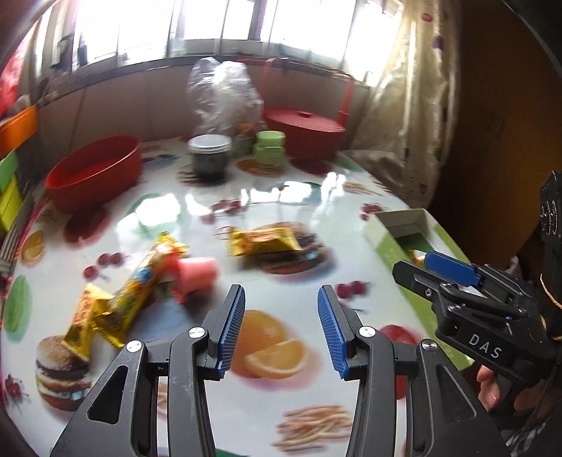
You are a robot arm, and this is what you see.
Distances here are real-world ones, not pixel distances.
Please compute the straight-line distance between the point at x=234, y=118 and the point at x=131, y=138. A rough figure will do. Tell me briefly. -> I get 223 mm.
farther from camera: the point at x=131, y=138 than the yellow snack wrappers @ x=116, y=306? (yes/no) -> yes
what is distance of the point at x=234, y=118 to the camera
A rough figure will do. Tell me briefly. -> Somewhere near 391 mm.
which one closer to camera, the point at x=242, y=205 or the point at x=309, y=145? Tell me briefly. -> The point at x=242, y=205 is closer.
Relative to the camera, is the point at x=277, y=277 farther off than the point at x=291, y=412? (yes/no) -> yes
